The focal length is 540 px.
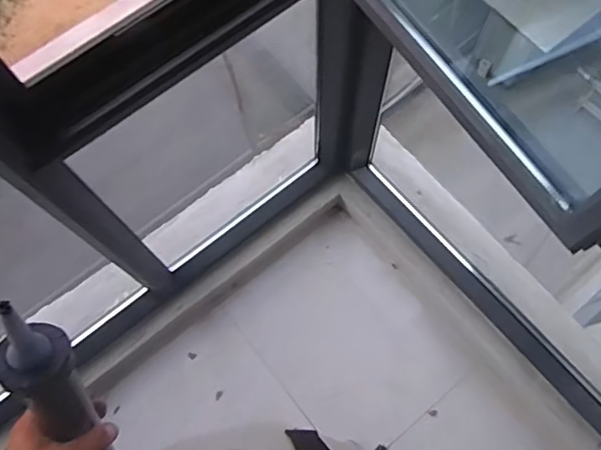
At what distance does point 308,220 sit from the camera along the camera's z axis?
167.3cm

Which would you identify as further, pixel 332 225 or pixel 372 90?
pixel 332 225

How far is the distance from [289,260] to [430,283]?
0.437 meters

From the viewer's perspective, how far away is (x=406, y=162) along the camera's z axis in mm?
1682

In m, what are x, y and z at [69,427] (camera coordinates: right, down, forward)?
(-0.246, 0.217, 0.574)

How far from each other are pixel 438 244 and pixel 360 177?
12.11 inches

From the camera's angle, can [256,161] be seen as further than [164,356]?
Yes

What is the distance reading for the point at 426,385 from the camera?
158.0 centimetres

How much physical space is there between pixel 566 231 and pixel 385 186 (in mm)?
964

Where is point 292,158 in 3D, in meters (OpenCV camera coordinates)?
(-0.027, -0.213, 1.736)

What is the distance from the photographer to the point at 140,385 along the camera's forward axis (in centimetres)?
160.1

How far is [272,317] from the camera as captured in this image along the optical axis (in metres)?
1.655

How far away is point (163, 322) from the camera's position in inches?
63.19

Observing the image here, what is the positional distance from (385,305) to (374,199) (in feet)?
1.075

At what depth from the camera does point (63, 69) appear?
2.656 ft

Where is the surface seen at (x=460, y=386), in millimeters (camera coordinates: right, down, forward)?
(468, 473, 1569)

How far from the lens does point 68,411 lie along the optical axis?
0.571 meters

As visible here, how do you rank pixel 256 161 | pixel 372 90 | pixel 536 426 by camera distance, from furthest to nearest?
pixel 256 161
pixel 536 426
pixel 372 90

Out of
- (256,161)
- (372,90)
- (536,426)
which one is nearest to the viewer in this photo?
(372,90)

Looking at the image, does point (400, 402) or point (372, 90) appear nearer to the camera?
point (372, 90)

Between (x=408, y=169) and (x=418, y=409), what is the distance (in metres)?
0.720

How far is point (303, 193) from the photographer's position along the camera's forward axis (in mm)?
1640

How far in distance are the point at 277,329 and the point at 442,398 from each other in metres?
0.526
